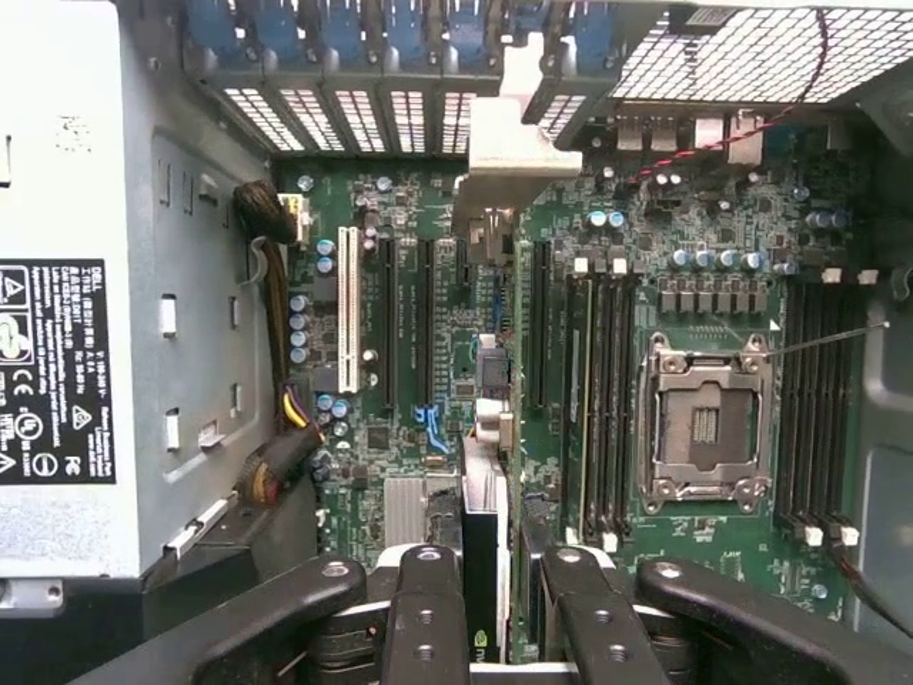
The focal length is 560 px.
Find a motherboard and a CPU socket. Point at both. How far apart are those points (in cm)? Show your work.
Motherboard: at (664, 417), depth ≈ 31.0 cm
CPU socket: at (705, 400), depth ≈ 30.9 cm
Difference across the image ≈ 2.5 cm
Depth difference = 31.0 - 30.9 = 0.1 cm
Total distance = sqrt(difference across the image^2 + depth difference^2) = sqrt(2.5^2 + 0.1^2) = 2.5 cm
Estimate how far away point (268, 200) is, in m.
0.23
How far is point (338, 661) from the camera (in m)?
0.09
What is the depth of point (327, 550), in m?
0.31
